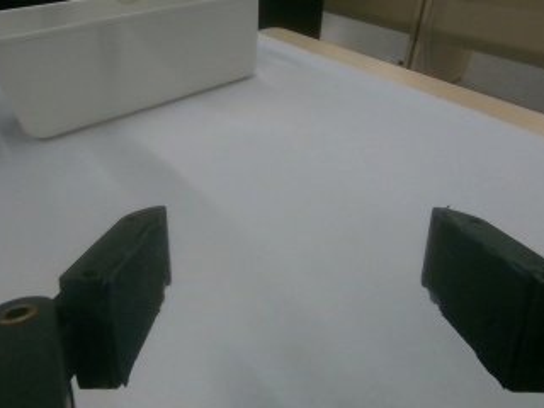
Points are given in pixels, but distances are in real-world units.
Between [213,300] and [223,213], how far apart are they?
7.3cm

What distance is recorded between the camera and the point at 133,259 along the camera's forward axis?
73mm

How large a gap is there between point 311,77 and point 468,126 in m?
0.185

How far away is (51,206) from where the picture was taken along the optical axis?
0.885ft

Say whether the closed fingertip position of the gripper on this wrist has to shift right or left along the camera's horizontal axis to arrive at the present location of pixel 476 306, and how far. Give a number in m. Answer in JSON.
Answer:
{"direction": "right", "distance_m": 0.038}

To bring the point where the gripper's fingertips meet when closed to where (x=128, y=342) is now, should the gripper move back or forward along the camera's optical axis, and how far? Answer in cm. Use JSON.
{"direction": "back", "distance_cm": 4.1}

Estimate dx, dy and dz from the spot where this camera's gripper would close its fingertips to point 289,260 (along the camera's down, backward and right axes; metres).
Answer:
(0.029, -0.118, 0.005)

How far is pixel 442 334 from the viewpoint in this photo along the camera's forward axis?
192 mm

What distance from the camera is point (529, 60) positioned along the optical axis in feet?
4.541

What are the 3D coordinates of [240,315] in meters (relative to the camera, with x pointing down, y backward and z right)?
(0.061, -0.201, -0.017)

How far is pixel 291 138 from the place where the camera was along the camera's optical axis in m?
0.343

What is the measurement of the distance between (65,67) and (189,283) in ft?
0.761

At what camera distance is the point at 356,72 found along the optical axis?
46.1 centimetres

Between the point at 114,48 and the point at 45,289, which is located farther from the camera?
the point at 114,48

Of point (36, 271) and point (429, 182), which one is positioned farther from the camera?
point (429, 182)

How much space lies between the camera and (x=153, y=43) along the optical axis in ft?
1.148

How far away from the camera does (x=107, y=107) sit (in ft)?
1.168

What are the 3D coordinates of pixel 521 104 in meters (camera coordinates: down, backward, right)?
(-0.493, -1.849, 1.234)

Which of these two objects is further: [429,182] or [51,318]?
[429,182]

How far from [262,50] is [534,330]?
0.511m

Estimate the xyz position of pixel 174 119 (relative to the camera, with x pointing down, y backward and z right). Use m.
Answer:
(-0.084, -0.367, -0.098)

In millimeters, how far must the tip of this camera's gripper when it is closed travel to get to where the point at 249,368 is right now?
101

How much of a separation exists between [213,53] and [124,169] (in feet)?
0.559

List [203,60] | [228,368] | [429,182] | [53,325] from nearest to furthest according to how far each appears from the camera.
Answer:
[53,325] → [228,368] → [429,182] → [203,60]

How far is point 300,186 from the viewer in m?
0.288

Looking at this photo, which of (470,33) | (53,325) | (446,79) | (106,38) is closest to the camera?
(53,325)

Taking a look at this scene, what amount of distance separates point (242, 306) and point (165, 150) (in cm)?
17.9
